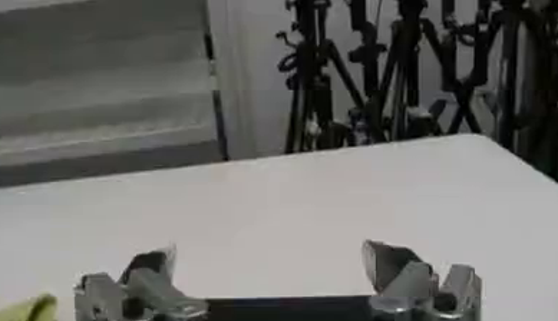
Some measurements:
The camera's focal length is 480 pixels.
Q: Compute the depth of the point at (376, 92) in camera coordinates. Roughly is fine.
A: 127 centimeters
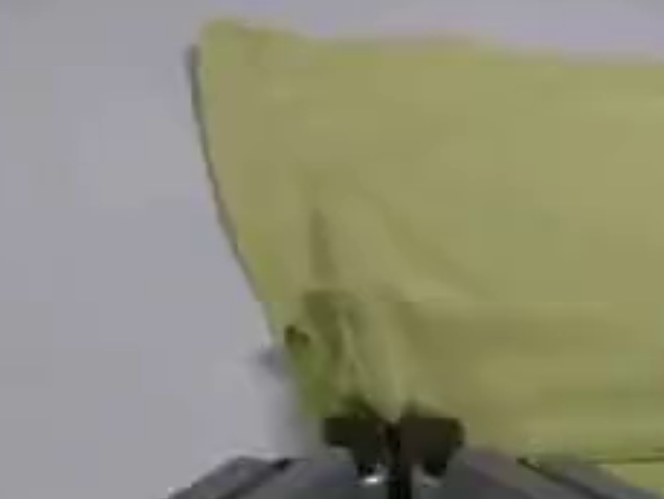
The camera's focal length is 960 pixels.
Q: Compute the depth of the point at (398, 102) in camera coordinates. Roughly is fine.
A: 38 centimeters
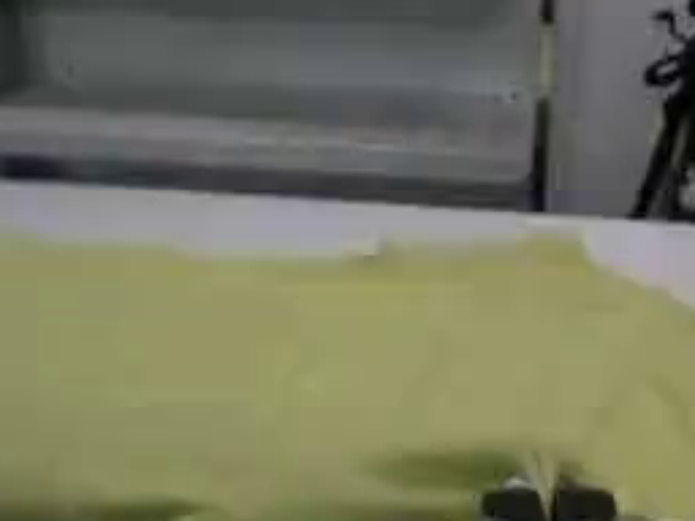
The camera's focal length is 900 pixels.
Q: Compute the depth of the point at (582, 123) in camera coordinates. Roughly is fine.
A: 164 centimeters
